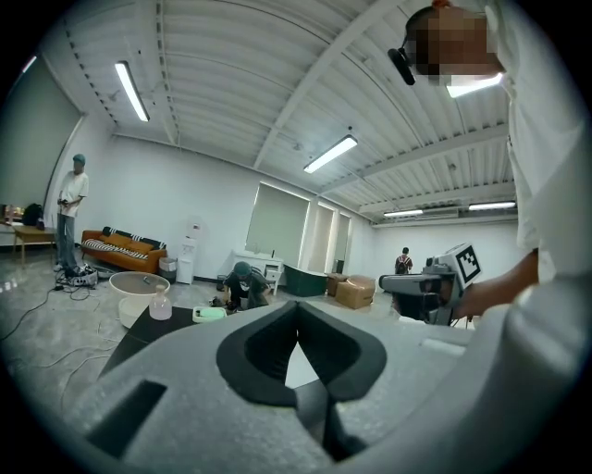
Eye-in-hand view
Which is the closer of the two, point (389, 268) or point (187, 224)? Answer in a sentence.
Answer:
In this photo, of point (389, 268) and point (187, 224), the one closer to the camera is point (187, 224).
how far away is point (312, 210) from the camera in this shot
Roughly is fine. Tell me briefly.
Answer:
Point (312, 210) has a depth from the camera of 4.1m.
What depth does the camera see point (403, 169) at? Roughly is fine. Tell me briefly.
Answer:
The camera depth at point (403, 169) is 2.2m.
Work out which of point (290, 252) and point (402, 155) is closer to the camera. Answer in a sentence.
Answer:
Of point (290, 252) and point (402, 155), the one in front from the camera's view is point (402, 155).
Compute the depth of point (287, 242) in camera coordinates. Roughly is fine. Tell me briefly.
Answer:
The camera sees point (287, 242) at a depth of 3.7m.
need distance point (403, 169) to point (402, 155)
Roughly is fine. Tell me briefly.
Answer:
Point (403, 169) and point (402, 155) are 0.5m apart.
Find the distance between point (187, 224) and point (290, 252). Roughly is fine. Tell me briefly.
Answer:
The Euclidean distance from point (187, 224) to point (290, 252) measures 2.6m.
